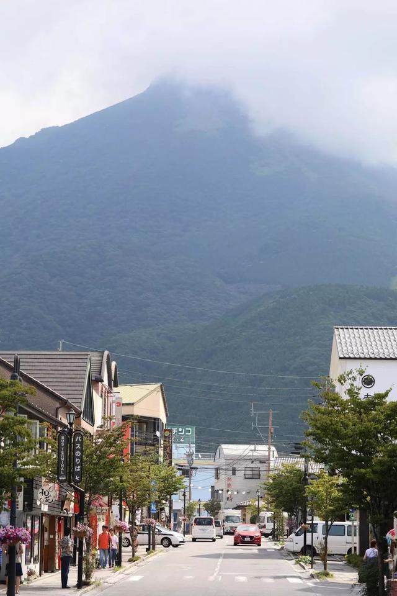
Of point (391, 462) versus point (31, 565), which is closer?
point (391, 462)

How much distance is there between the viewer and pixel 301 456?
37.0 m

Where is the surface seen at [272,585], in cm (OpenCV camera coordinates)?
(278, 1075, 3544)

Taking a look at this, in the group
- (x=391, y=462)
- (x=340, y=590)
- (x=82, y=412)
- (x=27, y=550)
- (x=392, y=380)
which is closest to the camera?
(x=391, y=462)

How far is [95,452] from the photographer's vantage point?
37562mm

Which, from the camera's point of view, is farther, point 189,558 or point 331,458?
point 189,558

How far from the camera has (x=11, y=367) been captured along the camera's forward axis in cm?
3844

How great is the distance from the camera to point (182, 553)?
61.0 meters

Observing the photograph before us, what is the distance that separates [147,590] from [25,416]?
397 inches

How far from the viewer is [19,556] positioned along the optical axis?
31.3 m

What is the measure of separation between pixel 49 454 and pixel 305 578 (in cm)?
1236

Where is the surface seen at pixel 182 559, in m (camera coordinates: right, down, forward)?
(-0.89, 14.73, 53.44)

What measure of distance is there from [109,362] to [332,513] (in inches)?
1324

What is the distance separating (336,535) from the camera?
199 ft

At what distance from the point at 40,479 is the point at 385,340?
32907mm

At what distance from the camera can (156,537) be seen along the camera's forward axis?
72562mm

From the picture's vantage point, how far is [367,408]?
2966cm

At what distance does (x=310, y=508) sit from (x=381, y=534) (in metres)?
19.6

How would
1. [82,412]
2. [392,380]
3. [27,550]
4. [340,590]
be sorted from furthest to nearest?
1. [392,380]
2. [82,412]
3. [27,550]
4. [340,590]

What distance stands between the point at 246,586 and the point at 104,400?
33.3m

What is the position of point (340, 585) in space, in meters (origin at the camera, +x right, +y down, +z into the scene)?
(5.36, 10.82, 35.59)

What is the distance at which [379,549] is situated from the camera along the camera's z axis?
90.4ft
